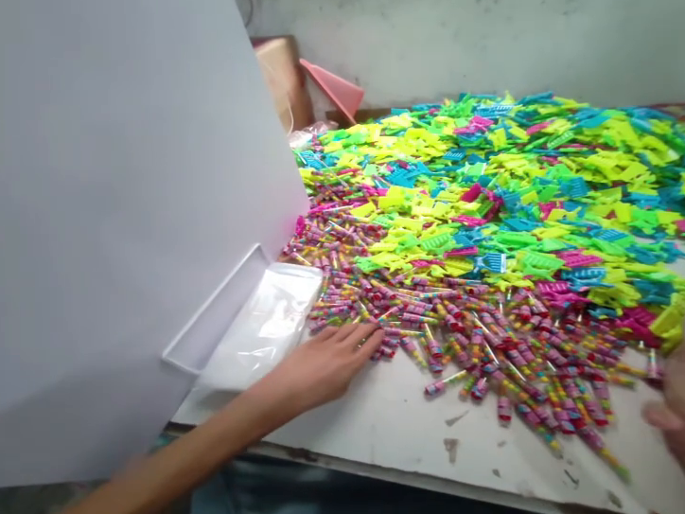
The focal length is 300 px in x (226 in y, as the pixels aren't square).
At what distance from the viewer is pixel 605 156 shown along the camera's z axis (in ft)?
1.955

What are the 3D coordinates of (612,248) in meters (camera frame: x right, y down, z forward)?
(0.449, -0.018, 0.465)

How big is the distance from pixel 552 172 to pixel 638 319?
1.435 feet

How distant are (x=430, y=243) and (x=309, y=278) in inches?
8.72

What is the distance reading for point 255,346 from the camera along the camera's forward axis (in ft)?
1.271

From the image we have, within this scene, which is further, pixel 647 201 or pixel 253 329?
pixel 647 201

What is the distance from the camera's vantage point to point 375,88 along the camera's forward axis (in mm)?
1011

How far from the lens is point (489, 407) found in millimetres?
326

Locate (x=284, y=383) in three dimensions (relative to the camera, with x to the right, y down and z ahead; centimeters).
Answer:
(-5.5, 16.2, 28.7)

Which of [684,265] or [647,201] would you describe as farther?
[647,201]

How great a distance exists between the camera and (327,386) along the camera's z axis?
30.5 cm

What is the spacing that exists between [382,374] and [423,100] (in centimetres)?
111.4

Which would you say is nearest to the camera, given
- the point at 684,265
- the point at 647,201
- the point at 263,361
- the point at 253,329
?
the point at 263,361

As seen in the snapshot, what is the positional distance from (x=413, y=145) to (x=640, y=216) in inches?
21.24

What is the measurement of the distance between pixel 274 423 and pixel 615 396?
0.376 meters

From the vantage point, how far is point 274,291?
47.1cm

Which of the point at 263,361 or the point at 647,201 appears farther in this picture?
the point at 647,201

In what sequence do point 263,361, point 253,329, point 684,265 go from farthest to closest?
point 684,265, point 253,329, point 263,361

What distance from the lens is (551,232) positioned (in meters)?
0.523

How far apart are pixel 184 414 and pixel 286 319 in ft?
0.599

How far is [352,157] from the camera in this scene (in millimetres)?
744

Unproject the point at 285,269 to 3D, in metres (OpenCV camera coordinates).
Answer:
(-0.092, 0.028, 0.502)

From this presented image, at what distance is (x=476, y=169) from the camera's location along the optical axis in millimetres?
670
